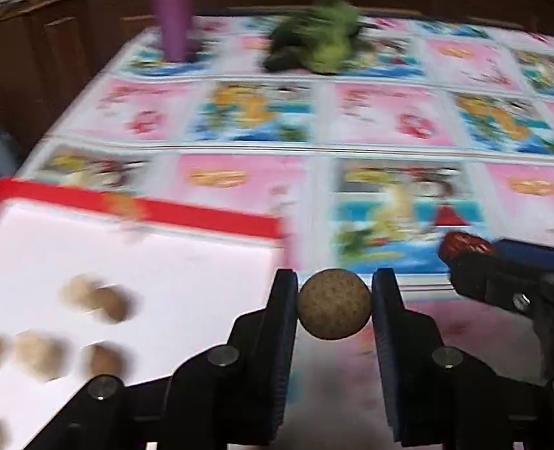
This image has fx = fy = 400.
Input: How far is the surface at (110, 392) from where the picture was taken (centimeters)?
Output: About 7 centimetres.
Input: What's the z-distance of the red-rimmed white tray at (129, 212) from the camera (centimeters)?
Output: About 28 centimetres.
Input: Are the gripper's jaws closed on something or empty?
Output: The jaws are closed on a small object.
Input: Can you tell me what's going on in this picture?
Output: A black gripper holds a small round brown object over a table with a colorful patterned cover, beside a white surface with a red edge that has several small blurry items on it.
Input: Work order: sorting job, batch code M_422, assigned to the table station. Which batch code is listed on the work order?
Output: The batch code is M_422.
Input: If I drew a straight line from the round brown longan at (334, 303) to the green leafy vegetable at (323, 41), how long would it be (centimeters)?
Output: About 40 centimetres.
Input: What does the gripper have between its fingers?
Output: A small round brown object
